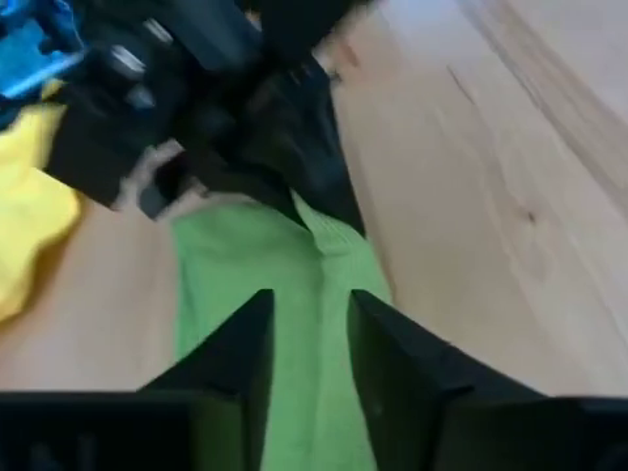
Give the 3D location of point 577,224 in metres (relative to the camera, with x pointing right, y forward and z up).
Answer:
(0.112, 0.190, 0.005)

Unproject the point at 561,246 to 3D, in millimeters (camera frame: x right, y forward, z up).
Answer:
(103, 187, -5)

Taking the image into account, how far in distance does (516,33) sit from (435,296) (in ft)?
0.62

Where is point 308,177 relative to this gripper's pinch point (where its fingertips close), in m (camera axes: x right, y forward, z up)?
(-0.003, 0.091, 0.047)

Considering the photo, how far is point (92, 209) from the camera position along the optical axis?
34.0 centimetres

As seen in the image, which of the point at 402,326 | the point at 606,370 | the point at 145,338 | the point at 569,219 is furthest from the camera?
the point at 145,338

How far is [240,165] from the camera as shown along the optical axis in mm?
208

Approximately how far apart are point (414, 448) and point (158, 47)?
152 millimetres

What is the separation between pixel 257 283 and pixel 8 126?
0.46 meters

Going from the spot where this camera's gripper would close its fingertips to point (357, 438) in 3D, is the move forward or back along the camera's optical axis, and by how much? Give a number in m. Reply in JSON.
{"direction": "forward", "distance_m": 0.057}

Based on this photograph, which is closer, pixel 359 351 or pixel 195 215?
pixel 359 351

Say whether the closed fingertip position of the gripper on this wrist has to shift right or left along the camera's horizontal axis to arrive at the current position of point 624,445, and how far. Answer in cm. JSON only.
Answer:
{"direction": "right", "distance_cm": 2.6}

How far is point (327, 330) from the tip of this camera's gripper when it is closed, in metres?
0.09

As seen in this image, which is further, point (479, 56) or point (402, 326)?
point (479, 56)

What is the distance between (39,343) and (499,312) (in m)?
0.28

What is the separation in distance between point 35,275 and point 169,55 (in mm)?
251

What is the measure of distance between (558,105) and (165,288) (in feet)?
0.79

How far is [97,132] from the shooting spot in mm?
151

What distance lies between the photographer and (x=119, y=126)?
0.15 meters

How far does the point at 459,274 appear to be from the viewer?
0.20 m

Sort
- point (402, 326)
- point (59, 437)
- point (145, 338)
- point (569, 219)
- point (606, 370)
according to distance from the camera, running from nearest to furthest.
point (59, 437) < point (402, 326) < point (606, 370) < point (569, 219) < point (145, 338)

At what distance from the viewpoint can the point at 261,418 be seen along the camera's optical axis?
0.257 feet

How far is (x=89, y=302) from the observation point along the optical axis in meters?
0.27

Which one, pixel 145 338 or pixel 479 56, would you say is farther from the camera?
pixel 479 56

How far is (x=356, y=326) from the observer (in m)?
0.10

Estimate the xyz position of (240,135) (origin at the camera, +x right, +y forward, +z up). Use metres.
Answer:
(-0.036, 0.201, 0.048)

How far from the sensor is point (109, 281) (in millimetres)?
278
